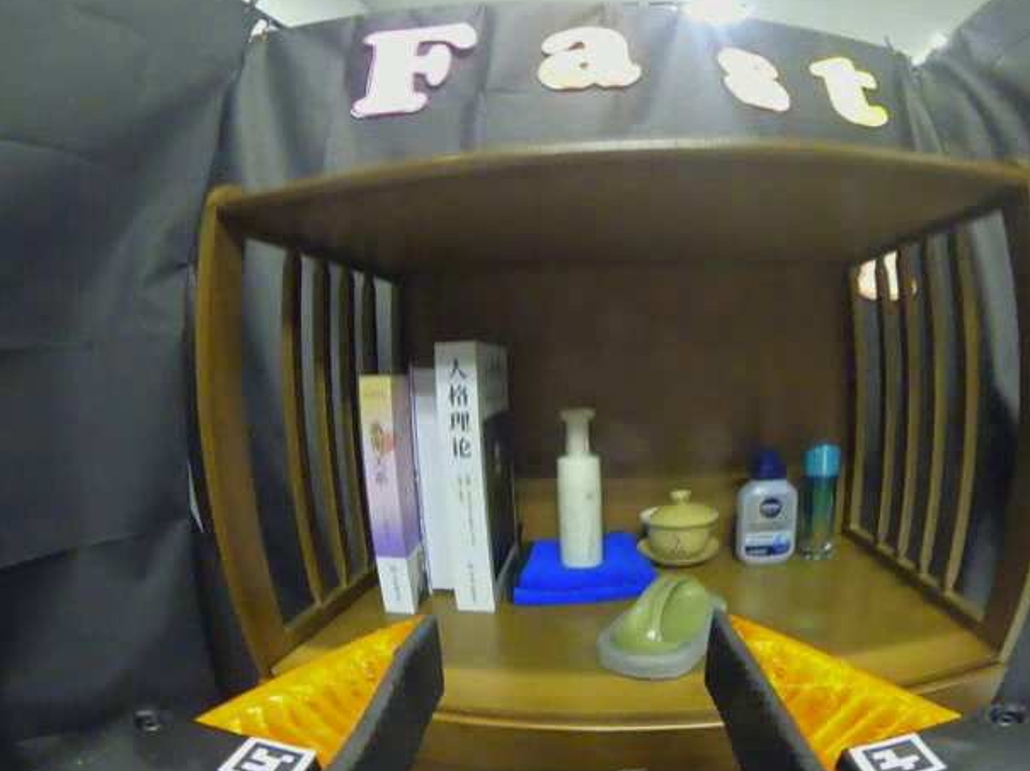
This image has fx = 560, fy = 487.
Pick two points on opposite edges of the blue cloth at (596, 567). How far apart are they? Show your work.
Real span ~ 12.3 cm
Edges: (521, 573), (650, 563)
Span in pixels = sqrt((650 - 521)**2 + (573 - 563)**2) = 129 px
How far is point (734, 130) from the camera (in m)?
1.110
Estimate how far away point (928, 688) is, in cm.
27.2
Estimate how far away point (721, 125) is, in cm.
111.0
